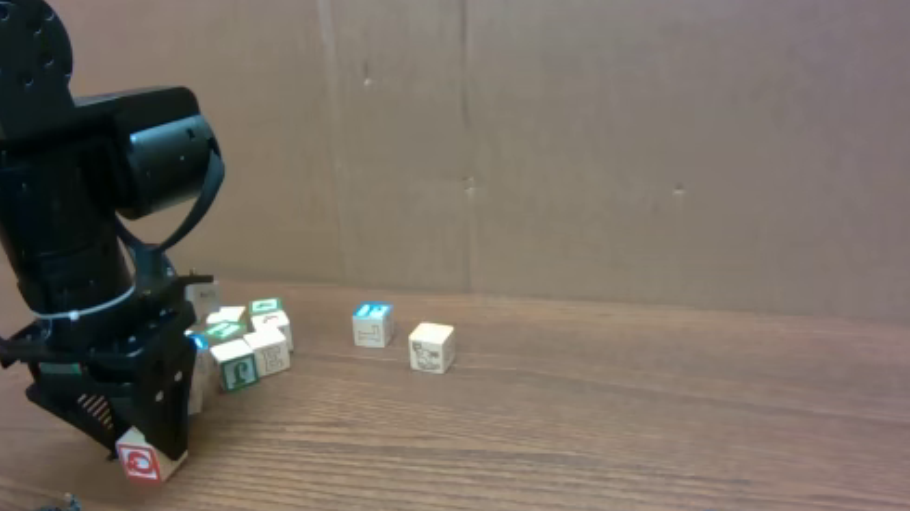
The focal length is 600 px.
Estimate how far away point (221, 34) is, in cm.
63.1
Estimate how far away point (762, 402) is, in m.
0.431
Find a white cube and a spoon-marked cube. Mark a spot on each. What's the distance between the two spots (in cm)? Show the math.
White cube: at (431, 339), depth ≈ 49.2 cm
Spoon-marked cube: at (234, 359), depth ≈ 49.4 cm
Offset in the image plane ≈ 16.2 cm
Depth offset = 49.4 − 49.2 = 0.2 cm
Straight-line distance = √(offset in the image plane² + depth offset²) = √(16.2² + 0.2²) = 16.2 cm
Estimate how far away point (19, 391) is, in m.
0.528
